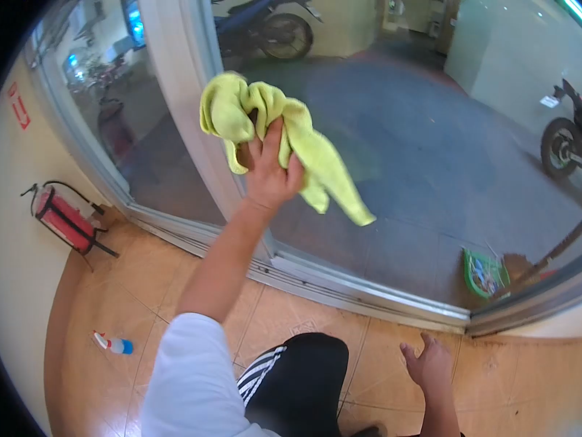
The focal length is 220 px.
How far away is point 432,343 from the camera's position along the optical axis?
0.33 m

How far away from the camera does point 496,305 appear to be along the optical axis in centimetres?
59.4

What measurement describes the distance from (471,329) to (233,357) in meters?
0.93

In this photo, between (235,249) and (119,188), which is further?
(119,188)

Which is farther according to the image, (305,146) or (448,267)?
(448,267)

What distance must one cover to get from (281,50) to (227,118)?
2.25 meters

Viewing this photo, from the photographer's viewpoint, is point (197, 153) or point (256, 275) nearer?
point (197, 153)

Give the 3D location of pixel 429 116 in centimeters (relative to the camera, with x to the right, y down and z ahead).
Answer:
(108.3, -84.5, 140.8)

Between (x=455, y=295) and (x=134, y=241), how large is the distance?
1.60 m

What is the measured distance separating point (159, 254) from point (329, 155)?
3.287 ft

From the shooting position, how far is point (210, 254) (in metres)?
0.34

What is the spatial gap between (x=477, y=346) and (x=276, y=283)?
0.89 metres

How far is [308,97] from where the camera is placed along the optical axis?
1.65 m

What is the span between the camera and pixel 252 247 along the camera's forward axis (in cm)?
35.2

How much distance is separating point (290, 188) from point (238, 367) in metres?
0.66

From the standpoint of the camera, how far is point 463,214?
0.89 m

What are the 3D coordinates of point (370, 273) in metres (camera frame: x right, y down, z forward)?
(0.298, 0.208, 0.793)

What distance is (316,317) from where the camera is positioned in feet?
2.38

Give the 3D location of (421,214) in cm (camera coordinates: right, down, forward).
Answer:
(60.2, -2.1, 91.2)

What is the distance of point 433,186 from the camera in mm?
1021

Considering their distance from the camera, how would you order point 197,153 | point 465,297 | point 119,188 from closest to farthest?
point 197,153
point 465,297
point 119,188

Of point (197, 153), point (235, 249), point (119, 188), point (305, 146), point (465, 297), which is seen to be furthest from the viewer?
point (119, 188)

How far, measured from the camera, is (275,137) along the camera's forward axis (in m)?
0.27
